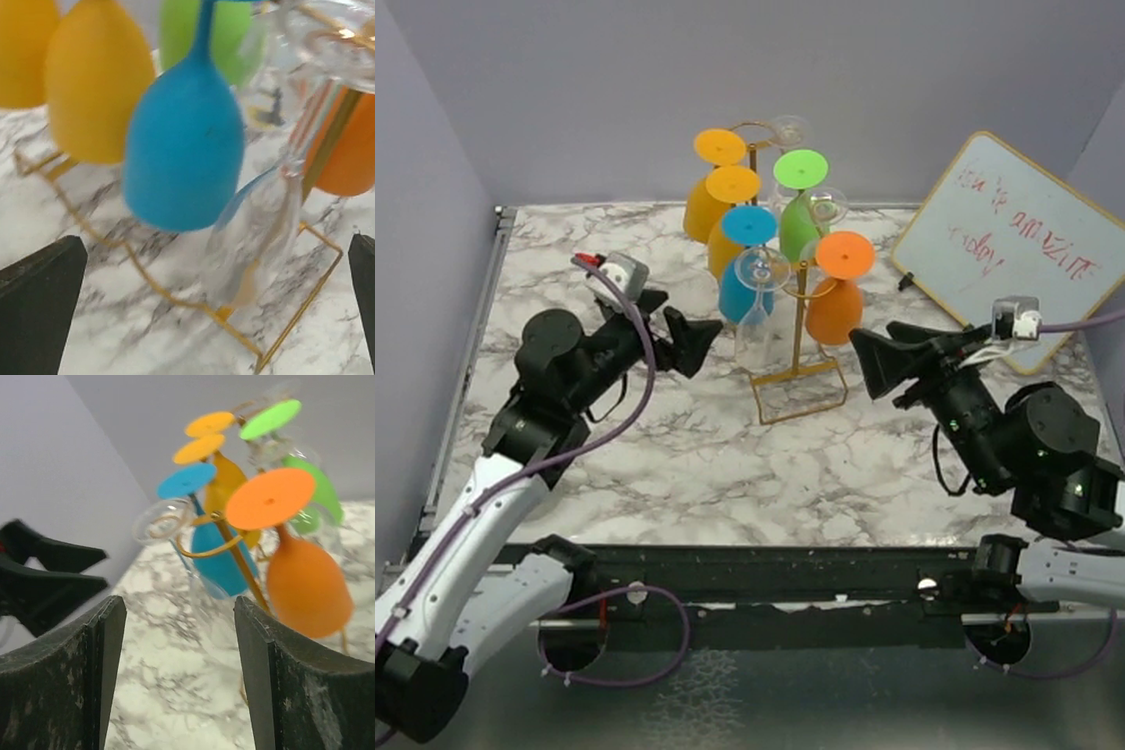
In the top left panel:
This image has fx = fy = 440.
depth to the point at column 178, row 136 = 10.2 inches.
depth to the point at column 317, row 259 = 19.9 inches.
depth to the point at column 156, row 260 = 19.1 inches.
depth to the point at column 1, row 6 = 12.0 inches.
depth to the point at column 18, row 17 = 12.1 inches.
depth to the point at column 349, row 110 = 10.3 inches.
